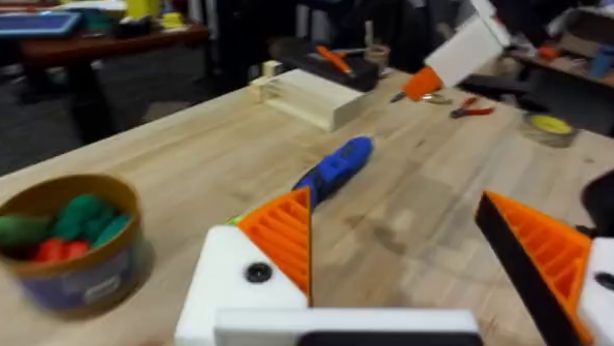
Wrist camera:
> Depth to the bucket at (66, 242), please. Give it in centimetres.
39.6 cm
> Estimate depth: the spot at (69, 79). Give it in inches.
56.9 in
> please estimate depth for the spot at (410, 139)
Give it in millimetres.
741 mm
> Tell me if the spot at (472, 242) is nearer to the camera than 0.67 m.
Yes
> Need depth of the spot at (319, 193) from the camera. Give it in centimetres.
55.7 cm
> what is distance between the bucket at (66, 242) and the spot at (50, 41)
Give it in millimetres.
1310 mm
